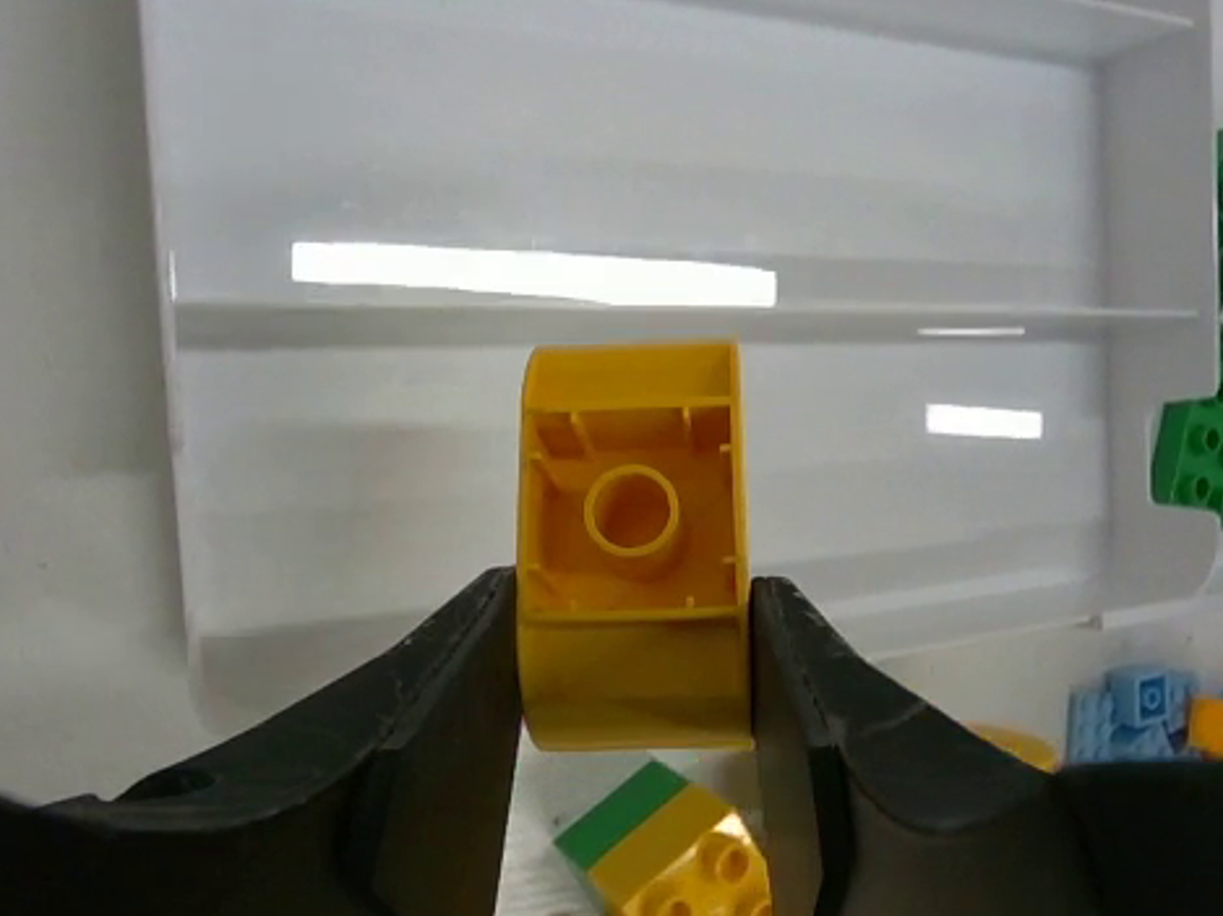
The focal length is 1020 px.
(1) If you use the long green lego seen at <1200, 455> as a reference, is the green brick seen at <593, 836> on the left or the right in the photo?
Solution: Left.
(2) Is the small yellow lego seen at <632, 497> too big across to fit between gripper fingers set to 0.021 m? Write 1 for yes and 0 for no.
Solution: 1
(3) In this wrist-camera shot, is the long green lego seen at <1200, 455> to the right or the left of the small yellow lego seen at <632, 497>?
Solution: Right.
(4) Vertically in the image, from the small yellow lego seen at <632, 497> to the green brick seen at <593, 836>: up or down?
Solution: Down.
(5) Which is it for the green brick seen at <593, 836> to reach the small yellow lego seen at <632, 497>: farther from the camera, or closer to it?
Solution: Closer.
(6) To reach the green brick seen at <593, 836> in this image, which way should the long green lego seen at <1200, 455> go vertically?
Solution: Down.
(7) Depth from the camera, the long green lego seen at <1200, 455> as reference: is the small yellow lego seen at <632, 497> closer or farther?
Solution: Closer.
